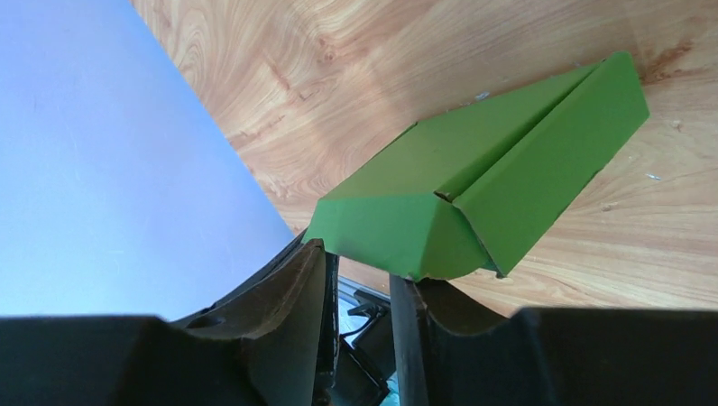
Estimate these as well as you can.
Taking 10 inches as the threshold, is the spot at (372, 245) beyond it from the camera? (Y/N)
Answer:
N
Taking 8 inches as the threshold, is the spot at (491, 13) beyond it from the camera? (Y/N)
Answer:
N
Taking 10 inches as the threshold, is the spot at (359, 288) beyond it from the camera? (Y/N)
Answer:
Y
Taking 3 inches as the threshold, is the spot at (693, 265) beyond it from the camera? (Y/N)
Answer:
Y
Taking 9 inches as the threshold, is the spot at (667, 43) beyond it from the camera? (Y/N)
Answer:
N
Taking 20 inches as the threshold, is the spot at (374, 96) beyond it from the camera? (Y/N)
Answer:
N
